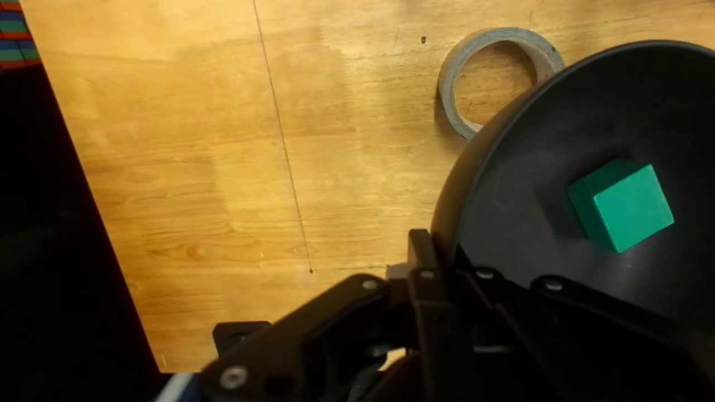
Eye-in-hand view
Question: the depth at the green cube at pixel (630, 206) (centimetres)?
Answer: 17.7

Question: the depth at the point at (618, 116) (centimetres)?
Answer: 17.9

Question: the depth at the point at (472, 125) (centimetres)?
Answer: 33.9

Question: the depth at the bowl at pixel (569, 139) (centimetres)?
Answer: 18.7

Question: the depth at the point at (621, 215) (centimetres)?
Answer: 17.9

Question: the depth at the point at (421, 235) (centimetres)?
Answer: 15.8

